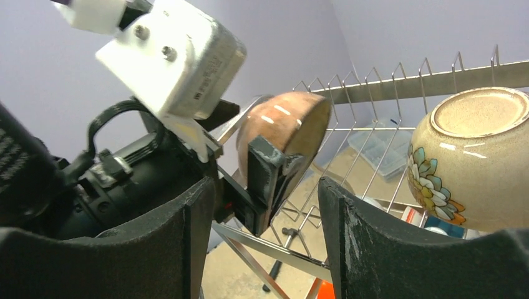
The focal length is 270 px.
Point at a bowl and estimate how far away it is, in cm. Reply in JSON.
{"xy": [467, 164], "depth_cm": 19.1}
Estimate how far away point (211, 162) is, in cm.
16.2
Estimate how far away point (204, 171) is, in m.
0.162
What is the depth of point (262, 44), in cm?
71.1
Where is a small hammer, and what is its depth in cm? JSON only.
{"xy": [291, 232], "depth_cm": 70.5}
